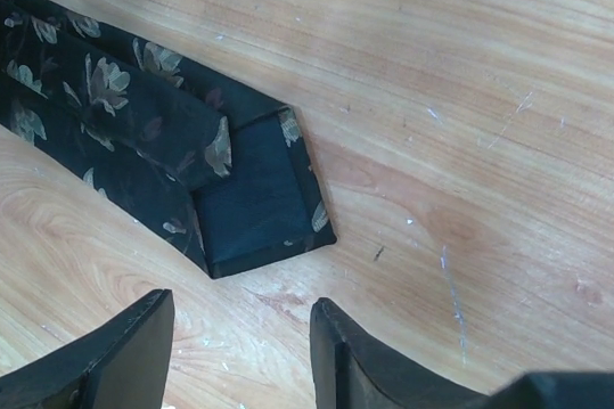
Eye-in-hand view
What is the depth value of the fabric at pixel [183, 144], in mm?
=> about 201 mm
Left or right of the gripper: the fabric?
=> left
